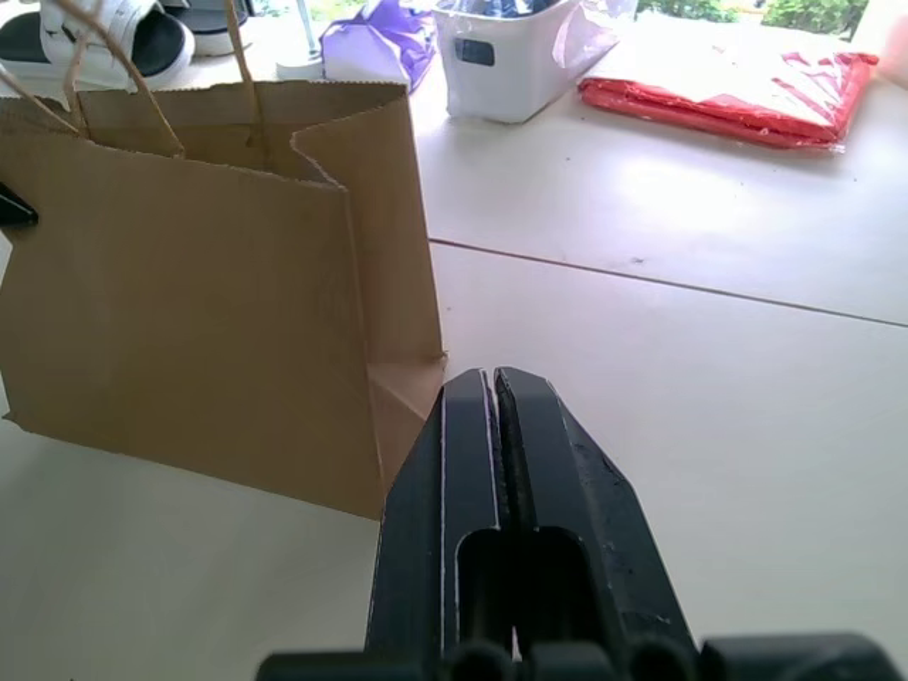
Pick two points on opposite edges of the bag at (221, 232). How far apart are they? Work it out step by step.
Physical size ≈ 16.9 cm
Endpoints: (221, 85), (221, 477)
Size in the image = 477 - 85 = 392 px
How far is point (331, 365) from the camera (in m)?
0.199
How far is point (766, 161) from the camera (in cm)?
41.6
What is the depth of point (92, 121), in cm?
21.2
